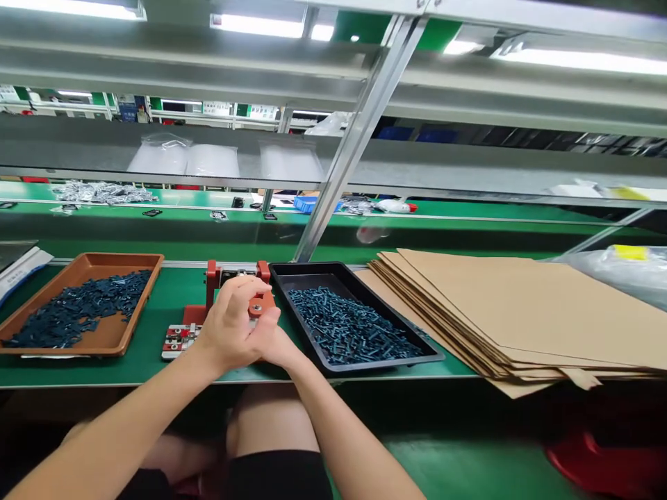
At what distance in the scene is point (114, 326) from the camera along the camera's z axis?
32.8 centimetres

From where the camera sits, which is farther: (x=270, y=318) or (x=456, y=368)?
(x=456, y=368)

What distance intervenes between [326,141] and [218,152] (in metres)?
0.391

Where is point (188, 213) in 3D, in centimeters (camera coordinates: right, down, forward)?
(-74.9, -27.5, 101.6)

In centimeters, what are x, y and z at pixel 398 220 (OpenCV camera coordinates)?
(39.5, -26.3, 184.2)

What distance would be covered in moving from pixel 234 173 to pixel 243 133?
222mm

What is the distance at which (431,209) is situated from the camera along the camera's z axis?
6.752 feet

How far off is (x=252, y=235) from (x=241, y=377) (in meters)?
1.108

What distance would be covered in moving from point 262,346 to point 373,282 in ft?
2.198

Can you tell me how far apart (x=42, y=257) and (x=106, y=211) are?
65.7 cm

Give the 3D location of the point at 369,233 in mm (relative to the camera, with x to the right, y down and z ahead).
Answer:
(232, -165, 1900)

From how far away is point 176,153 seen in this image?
463 mm

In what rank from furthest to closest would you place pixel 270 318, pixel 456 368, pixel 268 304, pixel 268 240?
pixel 268 240, pixel 456 368, pixel 268 304, pixel 270 318

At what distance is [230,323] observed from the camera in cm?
21.1

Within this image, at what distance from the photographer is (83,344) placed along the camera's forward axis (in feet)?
0.885

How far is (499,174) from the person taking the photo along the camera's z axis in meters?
0.946

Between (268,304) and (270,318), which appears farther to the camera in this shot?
(268,304)

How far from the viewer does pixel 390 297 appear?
0.816 meters

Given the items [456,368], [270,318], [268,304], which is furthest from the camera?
[456,368]

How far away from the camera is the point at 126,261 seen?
47.2 centimetres

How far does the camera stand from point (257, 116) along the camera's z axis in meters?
3.329

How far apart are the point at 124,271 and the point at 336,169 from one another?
0.690 m
